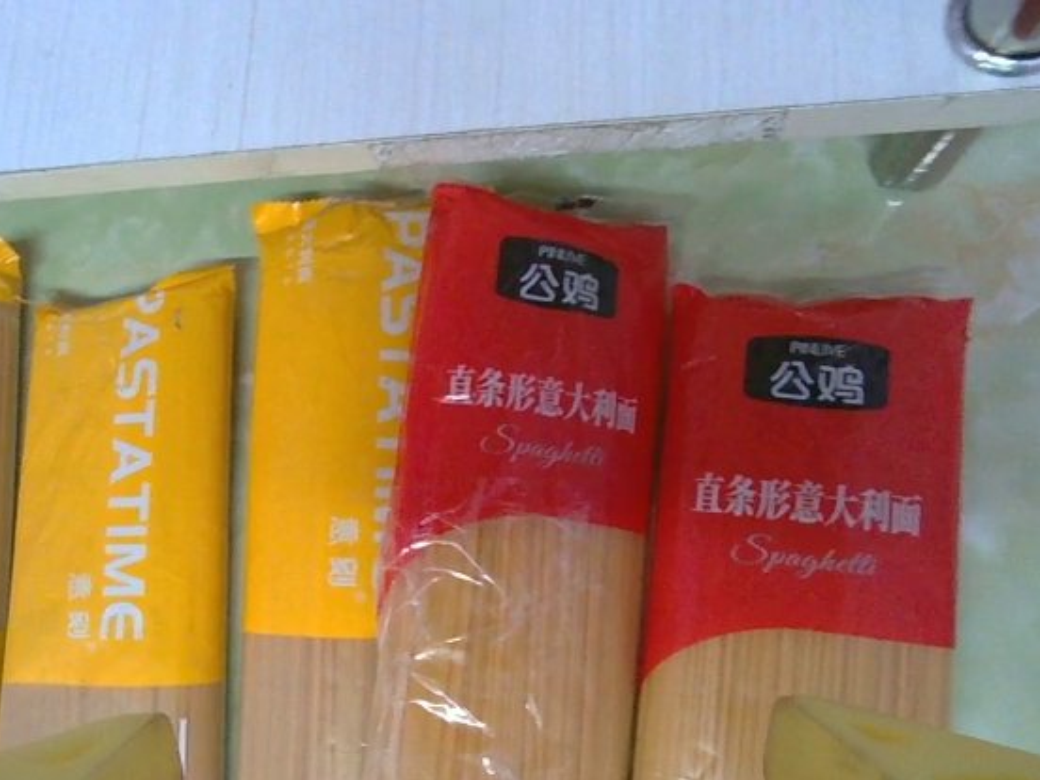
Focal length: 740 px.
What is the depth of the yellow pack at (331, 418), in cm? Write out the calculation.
True span ≈ 14.8 cm
Edges: (323, 635), (340, 202)
Span in pixels = √((340 - 323)² + (635 - 202)²) = 433 px
Distance from the camera = focal length × true span / span in pixels = 740 × 14.8 / 433 = 25.3 cm
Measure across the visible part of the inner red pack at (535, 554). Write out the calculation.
True span ≈ 7.6 cm
Edges: (393, 543), (642, 563)
Span in pixels = √((642 - 393)² + (563 - 543)²) = 250 px
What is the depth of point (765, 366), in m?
0.22
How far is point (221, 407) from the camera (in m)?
0.27
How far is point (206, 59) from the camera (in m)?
0.23
